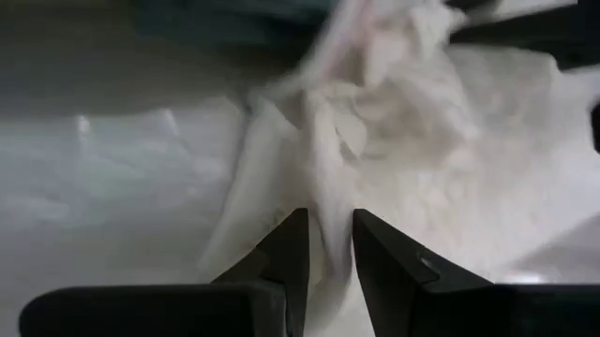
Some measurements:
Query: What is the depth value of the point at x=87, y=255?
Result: 10.0 cm
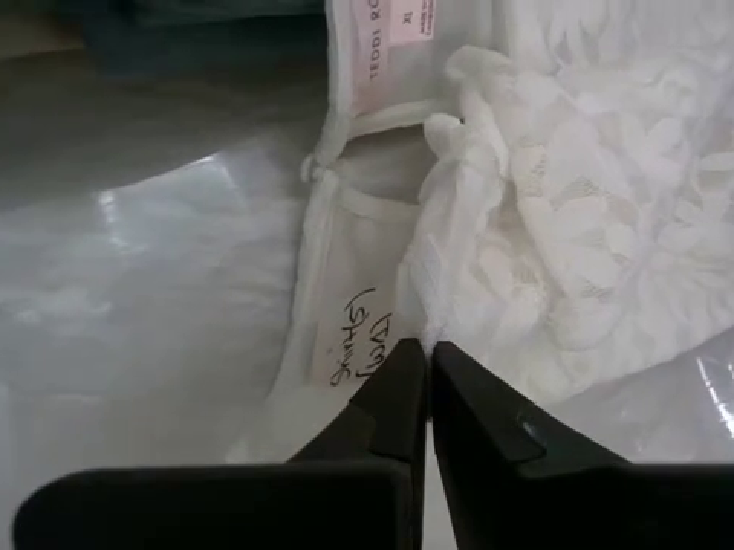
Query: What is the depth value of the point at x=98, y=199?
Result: 14.4 cm
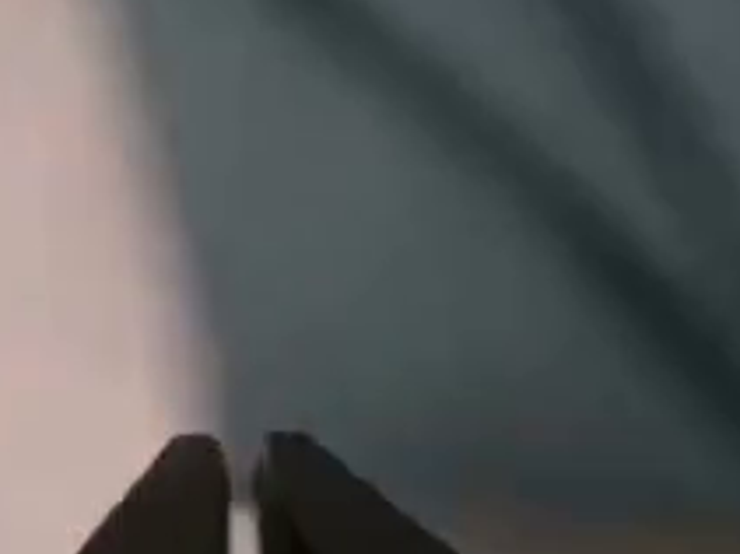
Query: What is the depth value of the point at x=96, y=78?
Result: 26.5 cm
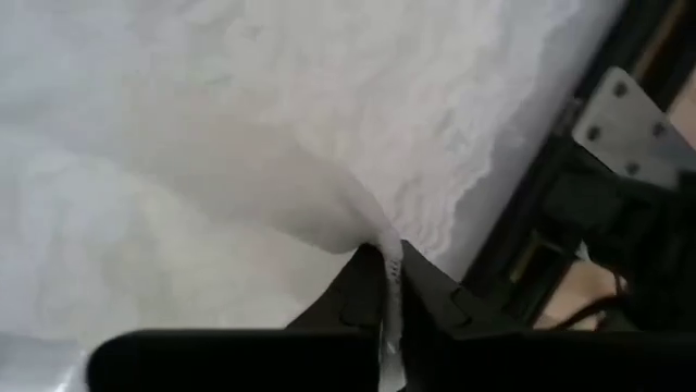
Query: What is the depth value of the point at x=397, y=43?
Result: 17.1 cm
